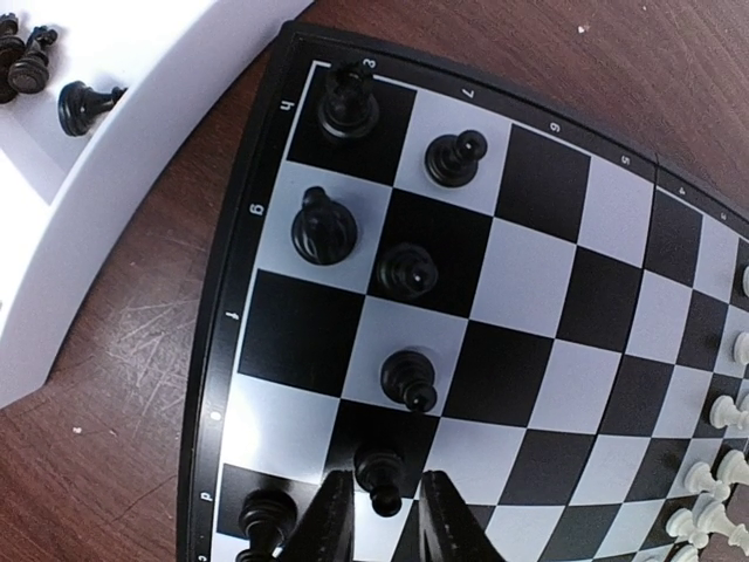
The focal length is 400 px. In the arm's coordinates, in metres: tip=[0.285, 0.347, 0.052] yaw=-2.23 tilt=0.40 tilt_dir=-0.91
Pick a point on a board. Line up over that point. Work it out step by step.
Board: pixel (583, 315)
Where the gripper would land: (379, 459)
Gap right in the image ~ 0.070 m
Gap up in the image ~ 0.040 m
Image right, in the arm's axes = (cos(yaw), sin(yaw)) = (cos(-2.23), sin(-2.23)) = (-0.612, -0.790)
Image up, in the arm's axes = (-sin(yaw), cos(yaw)) = (0.790, -0.612)
Move = gap right * image right + gap up * image up = 0.070 * (-0.612, -0.790) + 0.040 * (0.790, -0.612) = (-0.011, -0.080) m
New position = tip + move = (0.285, 0.347) + (-0.011, -0.080) = (0.274, 0.267) m
Length of the move = sqrt((-0.011)**2 + (-0.080)**2) = 0.081 m
Lined up to begin with (within 0.02 m)? 0.081 >= 0.02, so no
